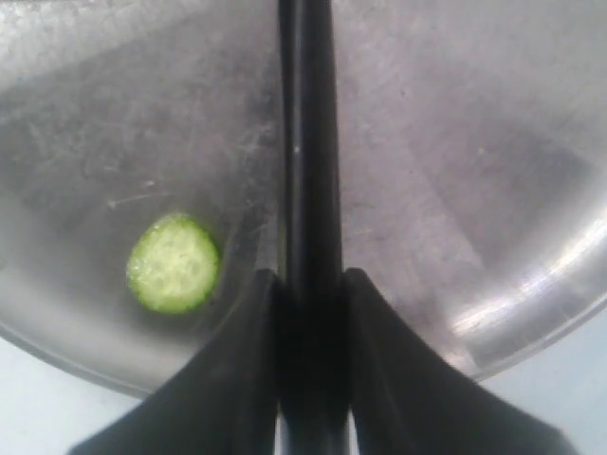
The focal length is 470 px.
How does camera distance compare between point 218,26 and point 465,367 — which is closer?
point 218,26

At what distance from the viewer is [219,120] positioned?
5.04 inches

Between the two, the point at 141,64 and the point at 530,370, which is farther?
the point at 530,370

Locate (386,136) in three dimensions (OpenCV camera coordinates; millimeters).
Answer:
(24, -21, 132)

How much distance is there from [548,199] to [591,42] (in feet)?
0.147

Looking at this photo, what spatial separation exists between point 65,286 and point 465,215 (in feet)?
0.387

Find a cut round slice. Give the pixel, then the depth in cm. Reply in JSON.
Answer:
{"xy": [173, 263], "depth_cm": 12.8}

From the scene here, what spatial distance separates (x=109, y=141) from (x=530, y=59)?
0.386 feet

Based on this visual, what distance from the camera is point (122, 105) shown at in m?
0.125

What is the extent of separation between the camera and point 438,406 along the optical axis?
6.4 centimetres

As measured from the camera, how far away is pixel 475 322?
14.8 cm

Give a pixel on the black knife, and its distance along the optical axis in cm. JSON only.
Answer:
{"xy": [308, 142], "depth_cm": 10.9}

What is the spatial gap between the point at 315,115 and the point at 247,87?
0.027m

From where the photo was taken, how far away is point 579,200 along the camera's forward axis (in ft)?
0.462

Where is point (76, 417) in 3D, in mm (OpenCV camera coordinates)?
(-68, 63, 143)

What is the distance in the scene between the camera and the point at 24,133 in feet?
0.409

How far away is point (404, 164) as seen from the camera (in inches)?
5.30

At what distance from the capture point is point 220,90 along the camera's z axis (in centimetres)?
12.6
